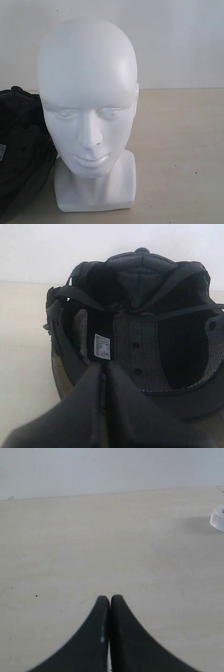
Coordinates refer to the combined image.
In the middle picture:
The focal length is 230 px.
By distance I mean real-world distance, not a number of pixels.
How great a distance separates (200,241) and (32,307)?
0.475 m

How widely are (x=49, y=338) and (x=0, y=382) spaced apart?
125 millimetres

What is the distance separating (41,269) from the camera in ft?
2.084

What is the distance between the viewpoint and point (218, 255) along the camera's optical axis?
0.651 meters

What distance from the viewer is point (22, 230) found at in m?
0.567

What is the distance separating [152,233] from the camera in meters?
0.596

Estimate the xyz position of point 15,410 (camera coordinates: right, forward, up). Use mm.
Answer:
(-129, 312, -99)

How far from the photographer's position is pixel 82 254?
614 millimetres

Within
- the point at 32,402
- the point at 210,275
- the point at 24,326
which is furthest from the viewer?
the point at 210,275

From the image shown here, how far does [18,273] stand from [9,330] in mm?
250

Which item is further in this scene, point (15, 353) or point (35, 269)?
point (35, 269)

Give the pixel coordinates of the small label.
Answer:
(102,346)

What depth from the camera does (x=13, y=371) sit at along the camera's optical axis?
0.371m

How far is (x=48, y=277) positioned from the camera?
0.652 metres

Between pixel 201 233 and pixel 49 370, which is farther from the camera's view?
pixel 201 233

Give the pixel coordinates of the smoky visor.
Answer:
(60,380)

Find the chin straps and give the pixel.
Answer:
[186,311]

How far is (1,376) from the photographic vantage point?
14.12 inches

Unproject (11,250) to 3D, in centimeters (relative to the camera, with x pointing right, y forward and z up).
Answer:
(-26.6, 59.6, 22.6)

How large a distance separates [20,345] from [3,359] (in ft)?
0.140
